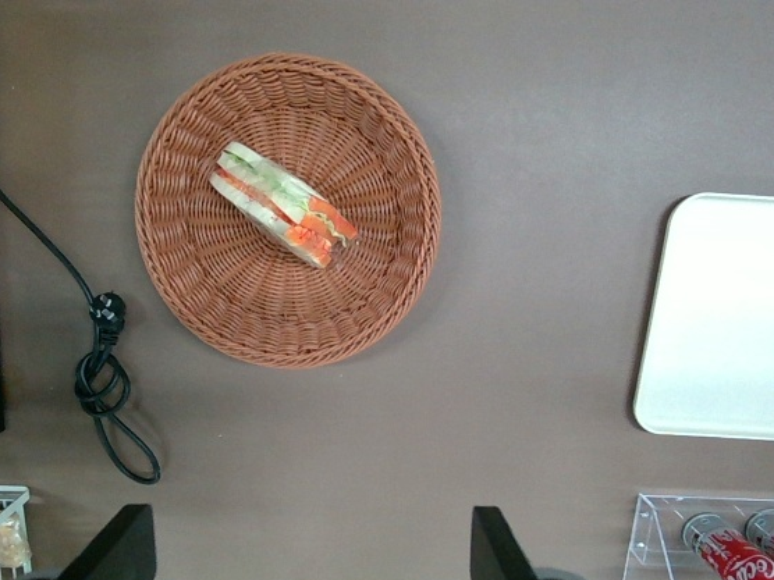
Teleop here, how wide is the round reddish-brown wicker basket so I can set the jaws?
About 29.2 cm across.
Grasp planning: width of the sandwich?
I'd say 5.2 cm.
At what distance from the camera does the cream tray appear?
58.7 cm, roughly.
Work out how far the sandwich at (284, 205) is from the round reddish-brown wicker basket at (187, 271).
Somewhere around 16.3 cm.
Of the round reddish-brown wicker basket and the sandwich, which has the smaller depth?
The sandwich, I think.
